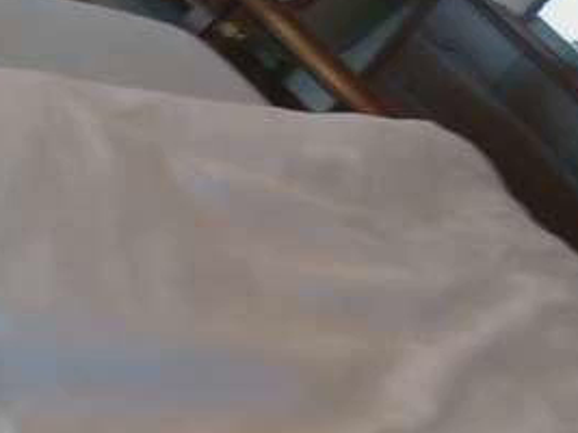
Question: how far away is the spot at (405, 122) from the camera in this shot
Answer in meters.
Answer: 1.26 m

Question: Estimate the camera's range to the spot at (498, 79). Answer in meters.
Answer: 2.96 m

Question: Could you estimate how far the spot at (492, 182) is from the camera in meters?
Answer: 1.46 m

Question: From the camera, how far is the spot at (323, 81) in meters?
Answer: 1.67 m

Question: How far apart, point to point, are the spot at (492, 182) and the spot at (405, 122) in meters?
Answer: 0.27 m

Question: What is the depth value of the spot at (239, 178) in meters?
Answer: 0.55 m

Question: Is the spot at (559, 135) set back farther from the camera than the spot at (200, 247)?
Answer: yes

